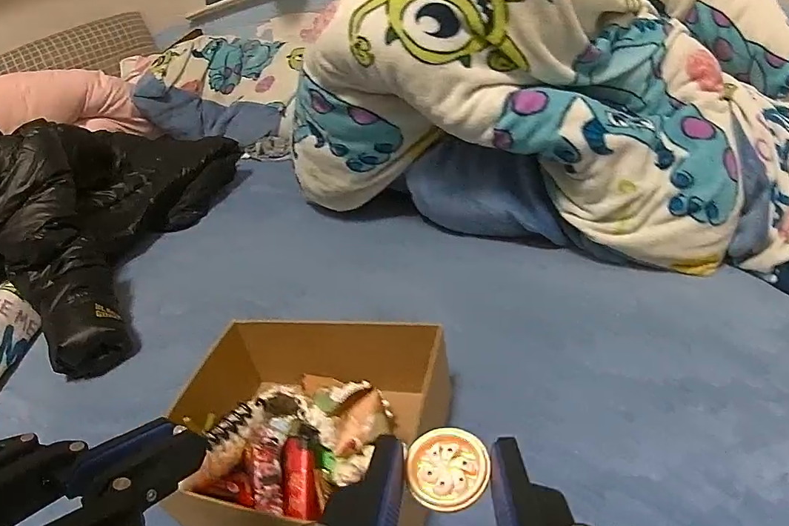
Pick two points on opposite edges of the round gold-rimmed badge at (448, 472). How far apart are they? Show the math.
Actual span ≈ 2.5 cm
Edges: (448, 427), (448, 513)
Span in the image = 513 − 427 = 86 px
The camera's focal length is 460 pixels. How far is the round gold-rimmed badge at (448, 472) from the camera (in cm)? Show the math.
Distance from the camera = focal length × actual span ÷ span in the image = 460 × 2.5 ÷ 86 = 13.4 cm
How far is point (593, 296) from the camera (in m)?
0.491
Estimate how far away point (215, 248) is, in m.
0.687
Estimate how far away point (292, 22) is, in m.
1.041
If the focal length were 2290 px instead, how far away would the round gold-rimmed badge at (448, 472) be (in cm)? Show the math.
Distance from the camera = focal length × actual span ÷ span in the image = 2290 × 2.5 ÷ 86 = 66.6 cm
